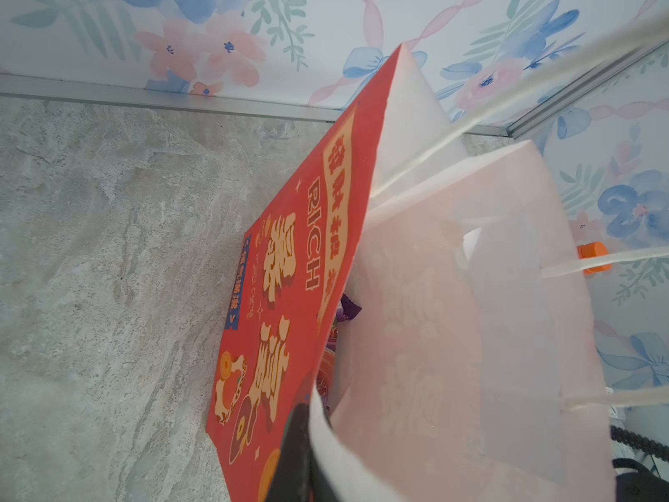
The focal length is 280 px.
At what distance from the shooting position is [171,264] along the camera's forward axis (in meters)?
0.30

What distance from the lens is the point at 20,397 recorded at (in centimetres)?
21.4

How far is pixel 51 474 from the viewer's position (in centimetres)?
21.1

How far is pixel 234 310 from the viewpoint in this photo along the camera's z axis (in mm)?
269

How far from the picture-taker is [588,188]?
27.28 inches

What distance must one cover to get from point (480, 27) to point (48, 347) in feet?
2.14

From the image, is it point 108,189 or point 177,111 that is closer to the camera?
point 108,189

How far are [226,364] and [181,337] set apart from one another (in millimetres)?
77

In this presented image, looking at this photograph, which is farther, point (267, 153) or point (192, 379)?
point (267, 153)

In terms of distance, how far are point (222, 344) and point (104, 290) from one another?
0.13 metres

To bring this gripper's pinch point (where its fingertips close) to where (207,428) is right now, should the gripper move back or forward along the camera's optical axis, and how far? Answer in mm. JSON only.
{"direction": "forward", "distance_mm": 165}

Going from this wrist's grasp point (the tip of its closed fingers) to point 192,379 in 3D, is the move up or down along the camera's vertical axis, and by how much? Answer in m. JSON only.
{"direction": "down", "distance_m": 0.071}

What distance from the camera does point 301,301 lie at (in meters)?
0.12

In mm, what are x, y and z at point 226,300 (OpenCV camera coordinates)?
(-125, 54, 314)

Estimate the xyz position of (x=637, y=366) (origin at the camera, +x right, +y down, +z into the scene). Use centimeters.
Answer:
(65.5, 23.5, 65.9)

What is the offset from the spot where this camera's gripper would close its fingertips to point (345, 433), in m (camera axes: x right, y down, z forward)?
(0.015, 0.068, 0.105)

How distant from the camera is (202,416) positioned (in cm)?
27.4

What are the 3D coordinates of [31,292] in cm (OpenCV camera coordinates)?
(-27.7, 3.5, 23.3)

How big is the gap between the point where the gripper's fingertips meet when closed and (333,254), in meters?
0.05

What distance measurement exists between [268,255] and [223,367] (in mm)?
129

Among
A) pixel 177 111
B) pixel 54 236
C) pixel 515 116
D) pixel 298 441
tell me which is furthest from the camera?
pixel 515 116

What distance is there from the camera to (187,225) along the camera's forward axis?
12.38 inches

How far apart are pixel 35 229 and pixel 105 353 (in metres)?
0.13

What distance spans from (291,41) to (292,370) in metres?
0.39

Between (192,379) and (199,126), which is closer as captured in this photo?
(192,379)

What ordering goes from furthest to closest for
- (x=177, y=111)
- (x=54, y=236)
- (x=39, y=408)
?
1. (x=177, y=111)
2. (x=54, y=236)
3. (x=39, y=408)

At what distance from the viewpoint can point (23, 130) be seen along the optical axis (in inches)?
10.28
